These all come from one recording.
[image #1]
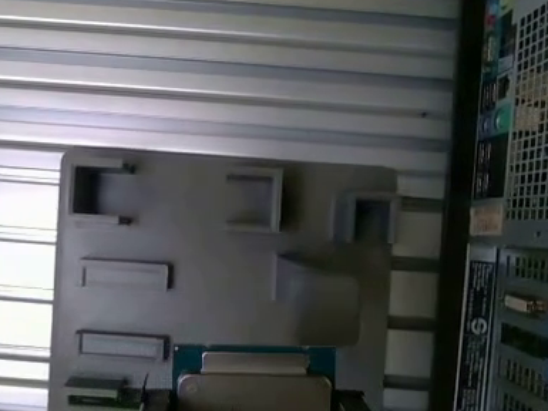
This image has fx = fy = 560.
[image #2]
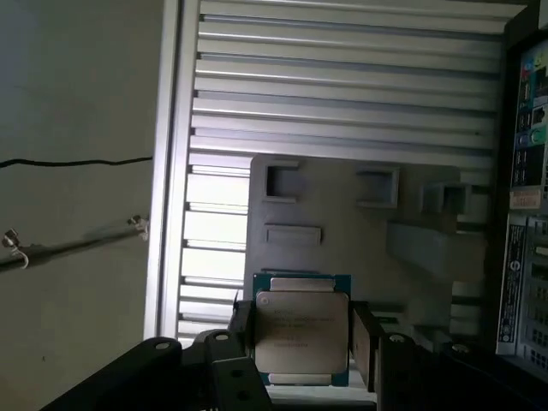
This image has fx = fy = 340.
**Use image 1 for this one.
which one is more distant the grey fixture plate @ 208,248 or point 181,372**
grey fixture plate @ 208,248

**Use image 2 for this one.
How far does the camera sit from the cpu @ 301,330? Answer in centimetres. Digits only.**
15.5

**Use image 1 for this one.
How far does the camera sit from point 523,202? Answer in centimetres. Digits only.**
30.9

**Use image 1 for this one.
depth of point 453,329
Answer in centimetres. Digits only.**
36.7

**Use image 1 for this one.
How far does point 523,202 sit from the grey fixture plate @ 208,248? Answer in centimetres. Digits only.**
18.2

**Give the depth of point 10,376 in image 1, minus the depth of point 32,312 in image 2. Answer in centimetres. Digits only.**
-85.1

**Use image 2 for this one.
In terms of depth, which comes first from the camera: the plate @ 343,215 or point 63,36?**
plate @ 343,215

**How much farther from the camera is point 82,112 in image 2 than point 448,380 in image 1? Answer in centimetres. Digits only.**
81.9

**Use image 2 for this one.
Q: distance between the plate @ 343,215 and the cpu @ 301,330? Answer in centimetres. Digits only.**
21.1

